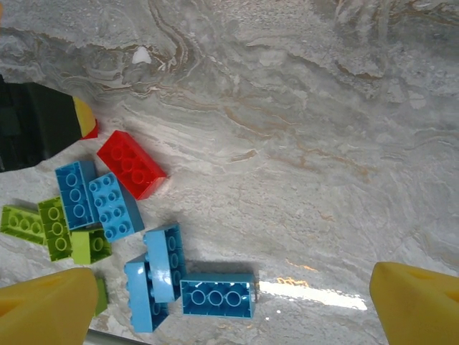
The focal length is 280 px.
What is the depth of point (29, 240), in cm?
30.0
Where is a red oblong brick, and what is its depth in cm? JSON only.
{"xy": [130, 163], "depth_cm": 26.6}
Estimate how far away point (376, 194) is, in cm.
23.2
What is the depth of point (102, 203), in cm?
26.9
